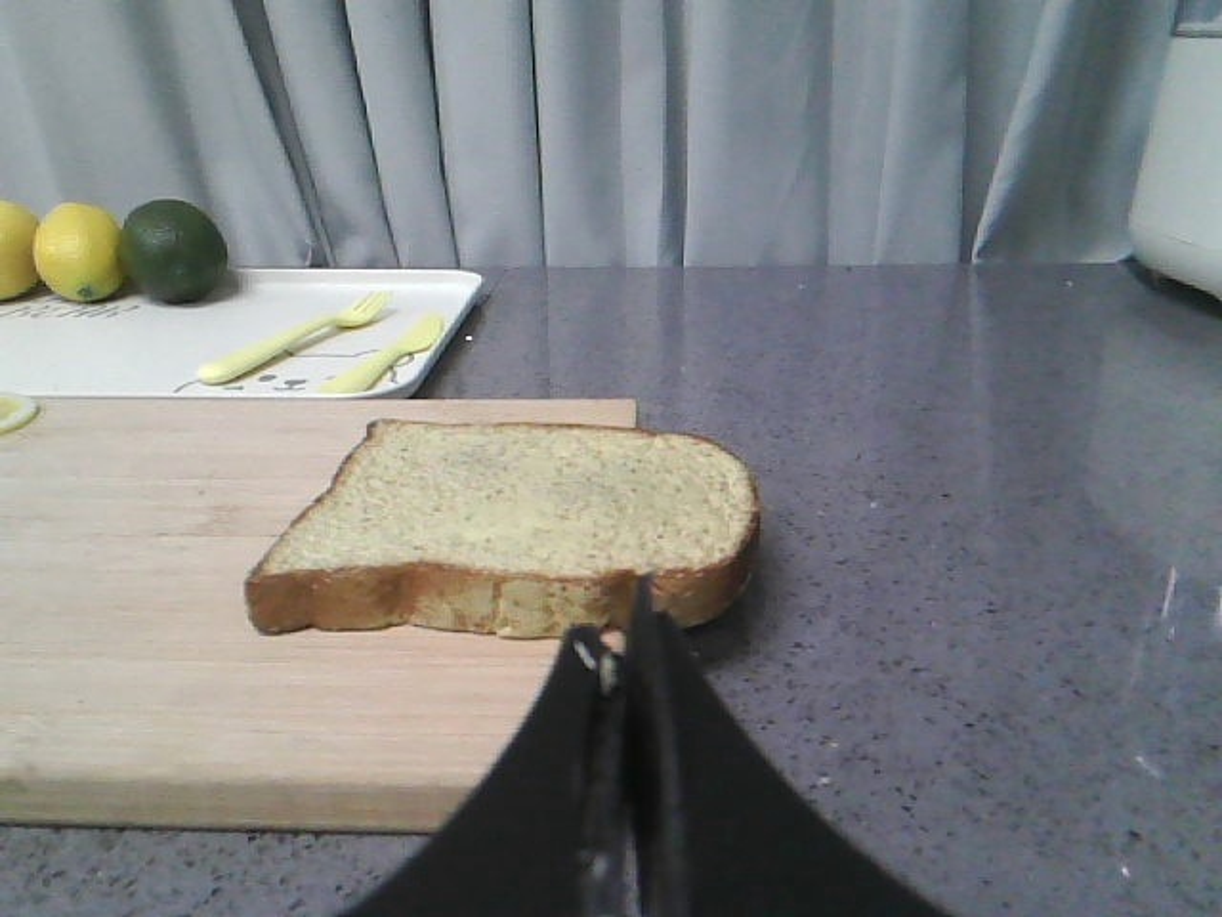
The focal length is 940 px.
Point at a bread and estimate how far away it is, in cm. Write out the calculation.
Position in the image: (510, 530)
Opposite edges: (290, 525), (756, 535)
Apparent size = sqrt((756 - 290)^2 + (535 - 525)^2) = 466 px
Physical size: about 14.1 cm
Depth = focal length * physical size / apparent size = 940 * 14.1 / 466 = 28.4 cm
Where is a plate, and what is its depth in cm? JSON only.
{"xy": [134, 344], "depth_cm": 56.5}
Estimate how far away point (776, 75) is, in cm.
69.7
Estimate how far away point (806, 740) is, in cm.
24.5
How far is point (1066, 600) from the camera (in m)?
0.304
